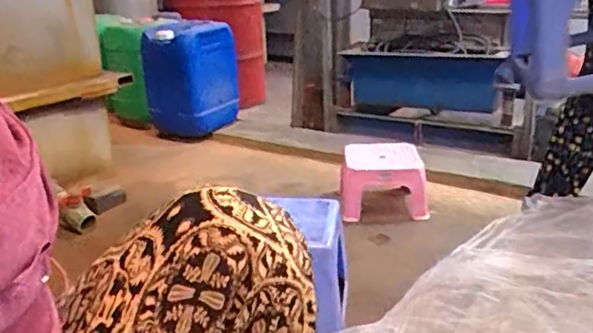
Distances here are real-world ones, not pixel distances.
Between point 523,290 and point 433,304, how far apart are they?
0.156 meters

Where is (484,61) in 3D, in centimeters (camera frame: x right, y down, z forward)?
(74.6, -41.6, 234.4)

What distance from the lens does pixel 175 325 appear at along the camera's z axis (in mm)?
300

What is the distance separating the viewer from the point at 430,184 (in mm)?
1965

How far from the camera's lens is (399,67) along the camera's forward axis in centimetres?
257.2

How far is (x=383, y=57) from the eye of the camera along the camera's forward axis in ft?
8.219

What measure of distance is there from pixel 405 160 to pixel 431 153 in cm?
51.5

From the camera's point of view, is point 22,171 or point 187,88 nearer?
point 22,171

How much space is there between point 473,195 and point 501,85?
622 millimetres

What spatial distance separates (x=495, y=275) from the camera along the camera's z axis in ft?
3.265

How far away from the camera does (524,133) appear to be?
7.601ft

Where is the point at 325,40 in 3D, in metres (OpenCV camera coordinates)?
(0.122, -0.532, 2.493)

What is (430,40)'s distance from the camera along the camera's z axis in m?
2.617

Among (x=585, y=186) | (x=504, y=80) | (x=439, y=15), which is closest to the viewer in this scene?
(x=585, y=186)

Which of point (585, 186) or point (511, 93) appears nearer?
point (585, 186)

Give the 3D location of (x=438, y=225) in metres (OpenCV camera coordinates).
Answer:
(0.403, 0.166, 1.682)

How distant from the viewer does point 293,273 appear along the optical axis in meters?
0.321

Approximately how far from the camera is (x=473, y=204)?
6.161 feet

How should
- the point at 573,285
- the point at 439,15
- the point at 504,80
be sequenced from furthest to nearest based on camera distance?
the point at 439,15, the point at 504,80, the point at 573,285

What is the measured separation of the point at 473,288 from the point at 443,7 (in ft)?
5.870

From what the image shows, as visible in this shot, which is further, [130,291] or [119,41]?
[119,41]

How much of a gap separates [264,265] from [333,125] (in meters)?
2.374

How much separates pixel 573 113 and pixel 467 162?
540mm
